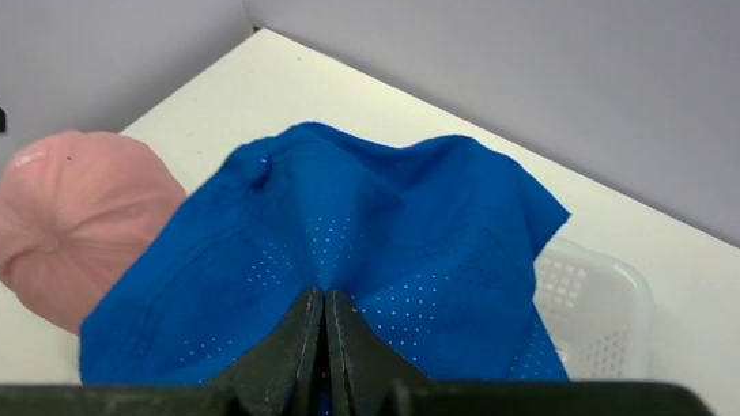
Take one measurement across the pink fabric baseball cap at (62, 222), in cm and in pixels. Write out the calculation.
Real size: about 15.8 cm
Edge pixels: (9, 287), (132, 139)
Size in pixels = sqrt((132 - 9)^2 + (287 - 139)^2) = 192 px
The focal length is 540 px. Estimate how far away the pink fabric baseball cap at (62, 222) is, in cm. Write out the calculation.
Distance from the camera = focal length * real size / size in pixels = 540 * 15.8 / 192 = 44.4 cm
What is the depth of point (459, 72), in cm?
67.6
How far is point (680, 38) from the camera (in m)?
0.458
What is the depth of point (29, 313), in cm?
62.8
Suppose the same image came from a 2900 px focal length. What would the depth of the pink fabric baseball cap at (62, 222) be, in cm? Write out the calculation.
Distance from the camera = focal length * real size / size in pixels = 2900 * 15.8 / 192 = 238.6 cm
